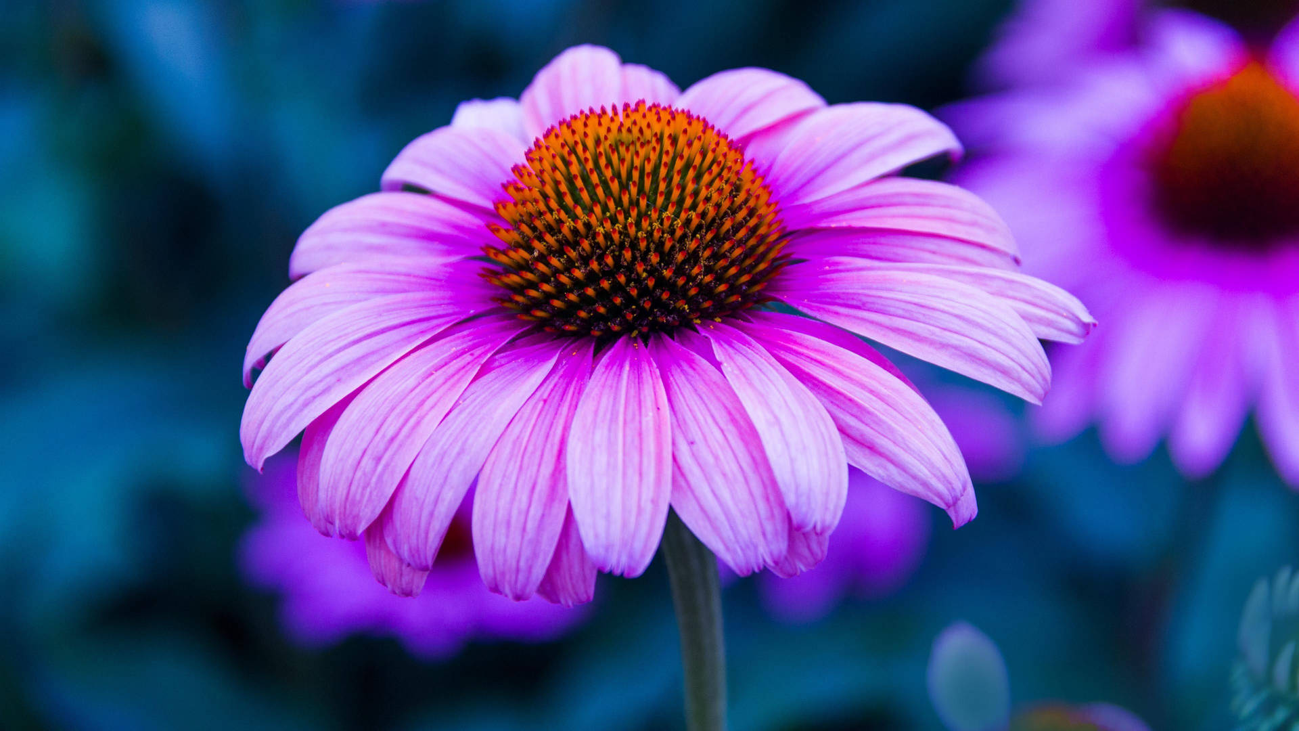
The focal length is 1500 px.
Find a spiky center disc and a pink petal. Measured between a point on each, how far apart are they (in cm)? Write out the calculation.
Spiky center disc: at (635, 224), depth ≈ 17.2 cm
Pink petal: at (923, 320), depth ≈ 15.4 cm
Offset in the image plane ≈ 3.2 cm
Depth offset = 17.2 - 15.4 = 1.8 cm
Straight-line distance = sqrt(offset in the image plane^2 + depth offset^2) = sqrt(3.2^2 + 1.8^2) = 3.7 cm
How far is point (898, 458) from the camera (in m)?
0.145
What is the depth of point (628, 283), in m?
0.168
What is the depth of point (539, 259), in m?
0.172
